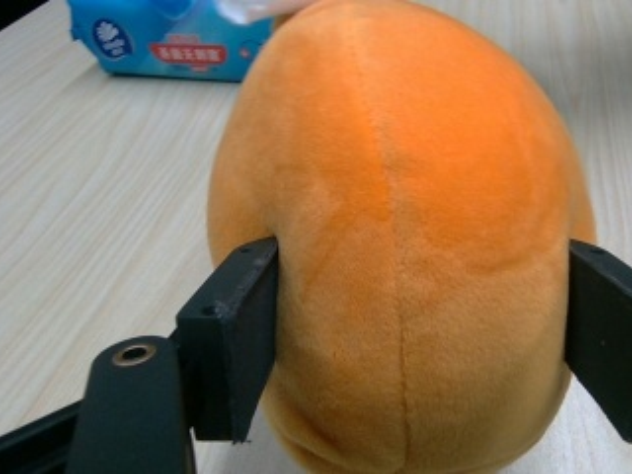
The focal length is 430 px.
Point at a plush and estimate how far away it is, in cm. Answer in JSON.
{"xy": [395, 162], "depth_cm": 7.6}
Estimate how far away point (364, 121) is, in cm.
7.9
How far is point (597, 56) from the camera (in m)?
0.29
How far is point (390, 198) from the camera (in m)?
0.07
